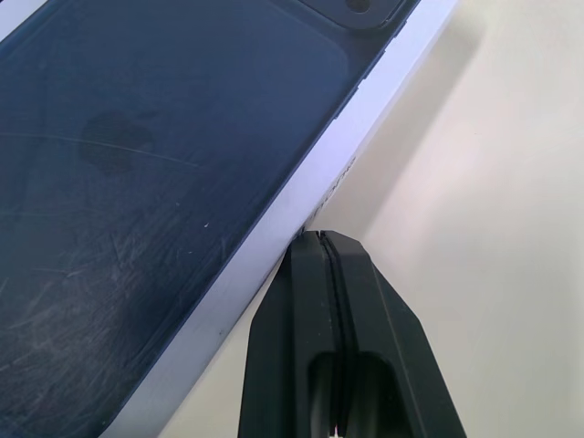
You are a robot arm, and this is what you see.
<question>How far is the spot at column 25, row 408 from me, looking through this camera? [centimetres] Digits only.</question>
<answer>7.2</answer>
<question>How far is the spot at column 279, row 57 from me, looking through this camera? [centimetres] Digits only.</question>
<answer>9.7</answer>
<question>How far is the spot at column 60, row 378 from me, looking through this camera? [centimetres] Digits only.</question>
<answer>7.4</answer>
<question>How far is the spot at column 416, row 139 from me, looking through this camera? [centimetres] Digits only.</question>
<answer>13.6</answer>
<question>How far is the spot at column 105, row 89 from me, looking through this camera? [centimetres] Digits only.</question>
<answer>9.1</answer>
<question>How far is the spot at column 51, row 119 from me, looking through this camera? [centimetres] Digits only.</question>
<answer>8.9</answer>
